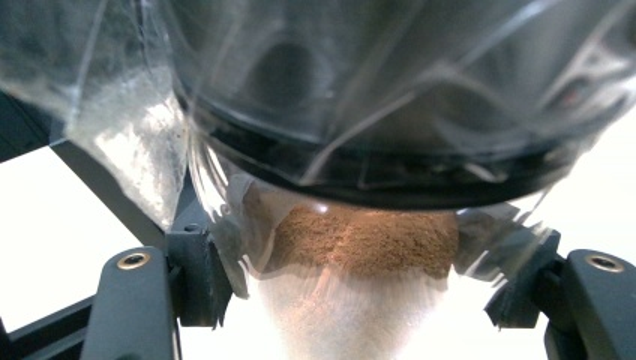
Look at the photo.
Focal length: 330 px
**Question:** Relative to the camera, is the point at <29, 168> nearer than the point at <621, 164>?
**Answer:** No.

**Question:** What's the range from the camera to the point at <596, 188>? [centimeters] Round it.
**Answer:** Around 30 cm.

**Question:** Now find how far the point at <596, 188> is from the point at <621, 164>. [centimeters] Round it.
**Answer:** Around 5 cm.

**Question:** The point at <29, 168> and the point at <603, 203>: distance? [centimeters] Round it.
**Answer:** Around 59 cm.

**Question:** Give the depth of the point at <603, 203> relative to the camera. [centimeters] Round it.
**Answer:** Around 28 cm.

